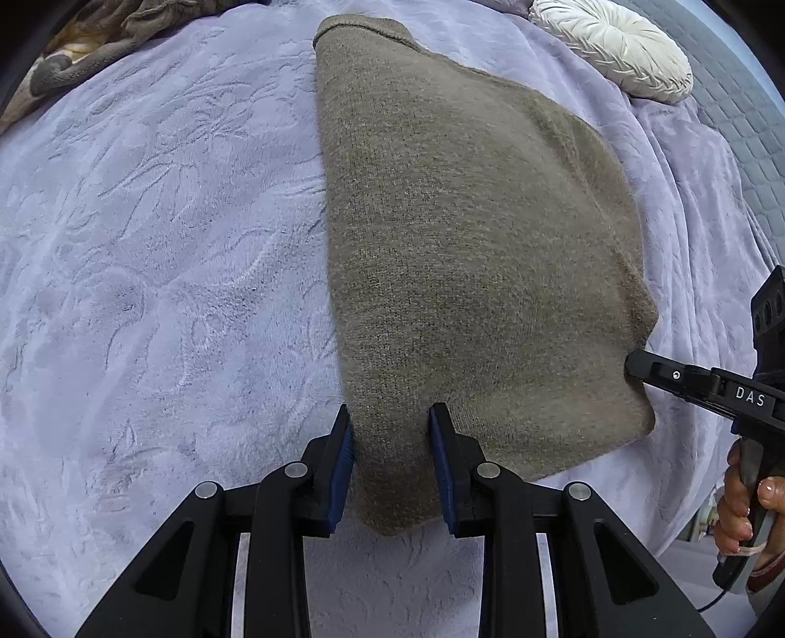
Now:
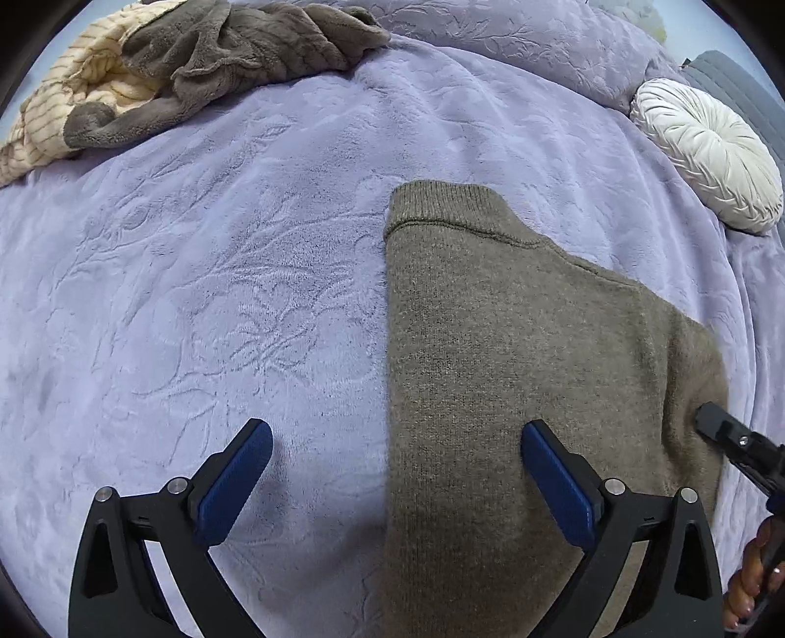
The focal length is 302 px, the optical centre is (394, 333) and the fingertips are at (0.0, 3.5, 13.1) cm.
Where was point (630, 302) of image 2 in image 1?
[524, 93]
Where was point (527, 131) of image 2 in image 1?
[416, 18]
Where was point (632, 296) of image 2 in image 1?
[525, 91]
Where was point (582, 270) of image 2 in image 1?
[475, 73]
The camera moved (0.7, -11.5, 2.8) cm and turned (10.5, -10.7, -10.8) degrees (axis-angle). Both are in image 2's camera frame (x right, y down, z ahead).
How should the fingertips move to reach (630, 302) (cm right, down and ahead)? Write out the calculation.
Match in image 1: (524, 93)
Lens distortion: too large to triangulate
Depth ≈ 14.3 cm
Right of the camera ≈ 14.5 cm
Down from the camera ≈ -1.9 cm
Offset = (right, down, depth) − fingertips = (14.5, -1.9, 14.3) − (0.0, 3.5, 13.1) = (14.5, -5.4, 1.2) cm
Between the fingers? no
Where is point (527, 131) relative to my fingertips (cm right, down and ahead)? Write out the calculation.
Match in image 1: (416, 18)
Lens distortion: too large to triangulate
Depth ≈ 21.6 cm
Right of the camera ≈ 12.4 cm
Down from the camera ≈ -18.9 cm
Offset = (right, down, depth) − fingertips = (12.4, -18.9, 21.6) − (0.0, 3.5, 13.1) = (12.4, -22.4, 8.5) cm
Between the fingers? no
